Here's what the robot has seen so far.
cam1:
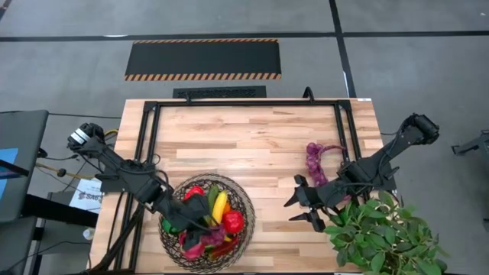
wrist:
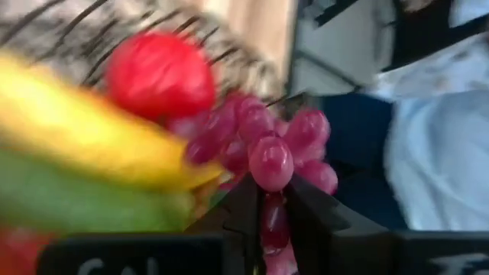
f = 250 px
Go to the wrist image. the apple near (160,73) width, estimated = 2.8 inches.
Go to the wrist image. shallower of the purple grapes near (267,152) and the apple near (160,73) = The purple grapes.
